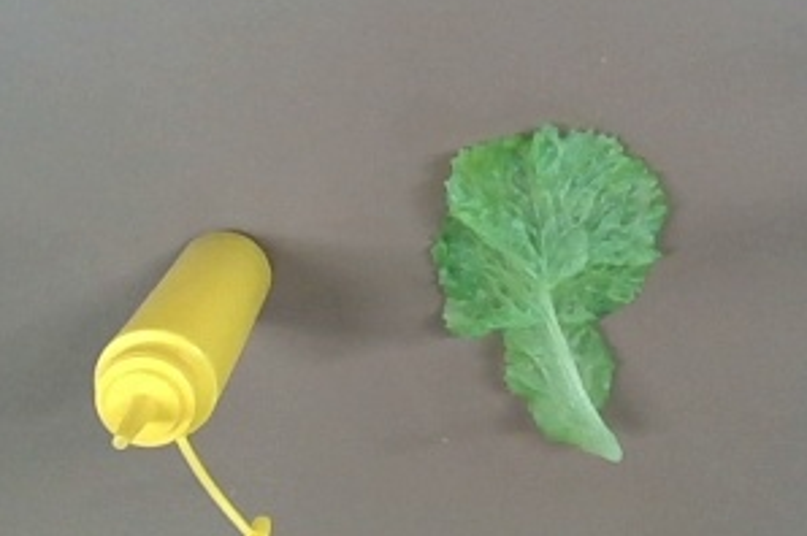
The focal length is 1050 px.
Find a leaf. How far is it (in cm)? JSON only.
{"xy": [545, 244], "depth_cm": 51.3}
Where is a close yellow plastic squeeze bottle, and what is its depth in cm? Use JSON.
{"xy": [166, 364], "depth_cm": 37.9}
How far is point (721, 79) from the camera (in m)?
0.51
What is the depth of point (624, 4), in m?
0.50
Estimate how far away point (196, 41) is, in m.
0.50
